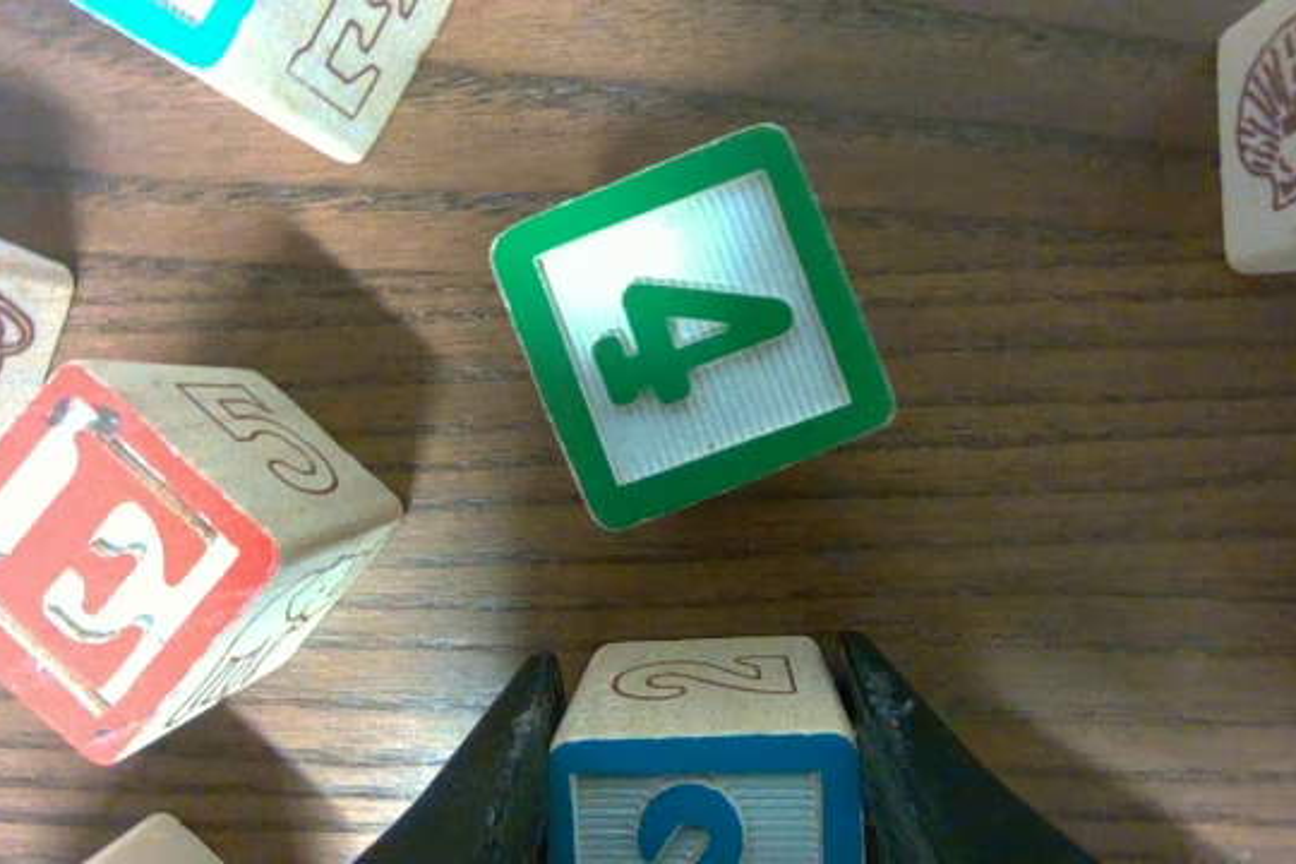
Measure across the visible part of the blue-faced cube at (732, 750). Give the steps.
True span ≈ 2.9 cm
Edge pixels: (553, 750), (855, 750)
Span in pixels = 855 − 553 = 302 px
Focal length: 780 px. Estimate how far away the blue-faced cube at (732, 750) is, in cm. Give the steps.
Depth = focal length × true span / span in pixels = 780 × 2.9 / 302 = 7.5 cm
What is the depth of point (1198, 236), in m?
0.10
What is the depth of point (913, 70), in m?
0.10
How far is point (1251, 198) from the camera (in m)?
0.09
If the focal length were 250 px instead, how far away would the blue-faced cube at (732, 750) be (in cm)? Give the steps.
Depth = focal length × true span / span in pixels = 250 × 2.9 / 302 = 2.4 cm
